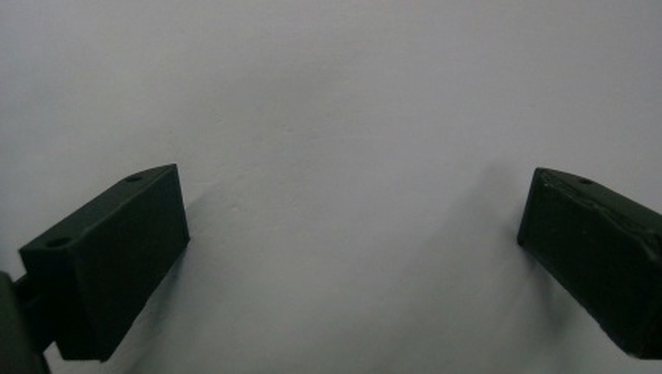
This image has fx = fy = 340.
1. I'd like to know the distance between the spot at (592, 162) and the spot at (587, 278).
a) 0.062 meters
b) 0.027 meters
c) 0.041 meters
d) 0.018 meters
a
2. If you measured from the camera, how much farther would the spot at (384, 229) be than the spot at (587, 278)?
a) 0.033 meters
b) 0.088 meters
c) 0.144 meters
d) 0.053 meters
a
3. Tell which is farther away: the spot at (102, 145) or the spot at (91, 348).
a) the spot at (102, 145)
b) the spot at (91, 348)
a
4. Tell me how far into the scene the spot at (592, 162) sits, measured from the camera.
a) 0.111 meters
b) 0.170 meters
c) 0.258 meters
a
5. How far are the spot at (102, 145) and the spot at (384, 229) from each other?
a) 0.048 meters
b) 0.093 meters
b
